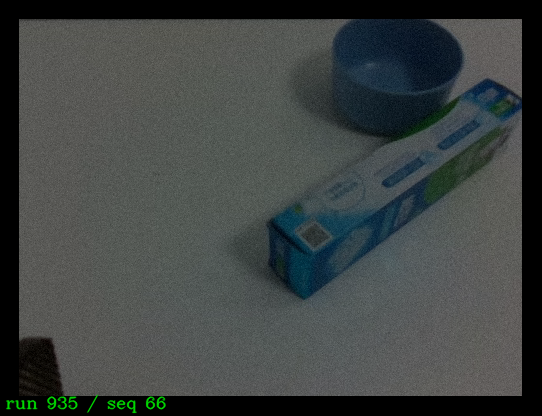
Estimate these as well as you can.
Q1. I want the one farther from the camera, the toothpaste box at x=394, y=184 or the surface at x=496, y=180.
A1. The surface at x=496, y=180 is more distant.

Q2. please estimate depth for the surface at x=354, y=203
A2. Looks like 404 millimetres.

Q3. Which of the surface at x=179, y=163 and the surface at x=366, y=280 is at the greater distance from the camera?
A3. The surface at x=179, y=163, it's more distant.

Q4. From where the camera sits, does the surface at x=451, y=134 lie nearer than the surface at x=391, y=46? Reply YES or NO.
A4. YES

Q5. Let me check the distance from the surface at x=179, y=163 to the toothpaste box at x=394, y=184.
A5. ~186 millimetres

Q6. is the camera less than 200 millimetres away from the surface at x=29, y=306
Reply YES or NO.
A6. NO

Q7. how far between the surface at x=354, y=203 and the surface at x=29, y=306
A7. I'd say 236 millimetres.

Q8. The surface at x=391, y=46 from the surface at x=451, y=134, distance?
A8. Around 152 millimetres, point to point.

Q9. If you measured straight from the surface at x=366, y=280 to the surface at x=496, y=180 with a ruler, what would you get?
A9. Roughly 159 millimetres in a straight line.

